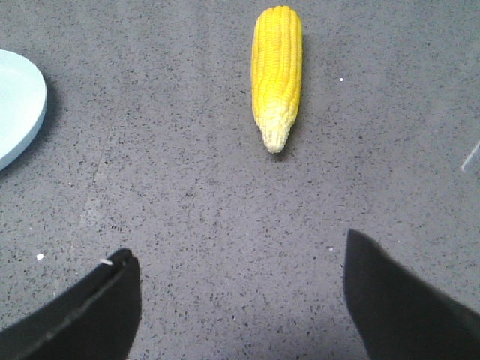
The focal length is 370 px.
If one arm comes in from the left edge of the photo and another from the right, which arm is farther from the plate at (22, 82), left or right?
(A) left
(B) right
(B) right
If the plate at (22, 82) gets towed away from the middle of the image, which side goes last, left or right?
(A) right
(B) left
(A) right
